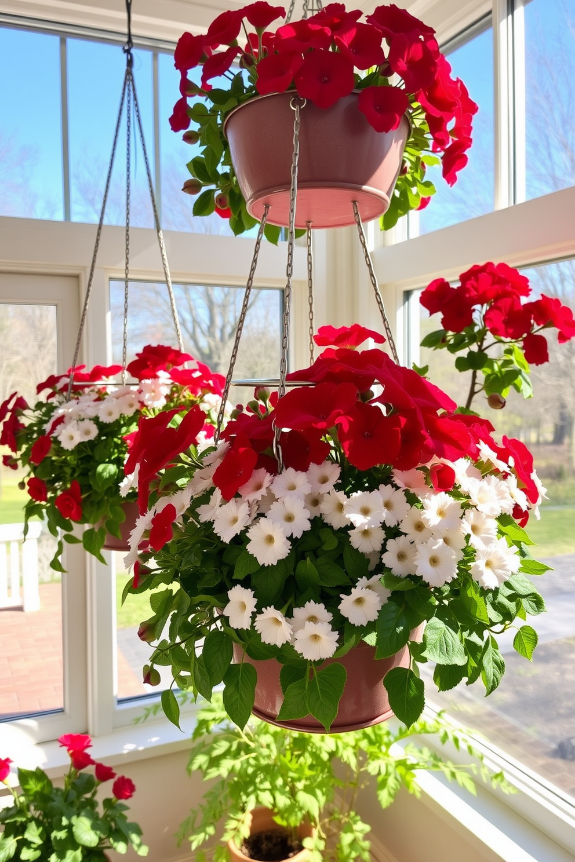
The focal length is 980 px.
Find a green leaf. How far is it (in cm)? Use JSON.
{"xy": [240, 692], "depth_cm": 134.2}
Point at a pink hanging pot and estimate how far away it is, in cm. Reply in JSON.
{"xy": [320, 164], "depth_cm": 159.3}
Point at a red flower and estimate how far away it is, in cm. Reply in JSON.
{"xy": [325, 77], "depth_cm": 150.5}
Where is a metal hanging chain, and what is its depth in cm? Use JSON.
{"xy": [240, 326], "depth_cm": 160.1}
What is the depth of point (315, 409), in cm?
136.4
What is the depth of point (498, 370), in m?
2.265
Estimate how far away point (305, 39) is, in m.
1.507
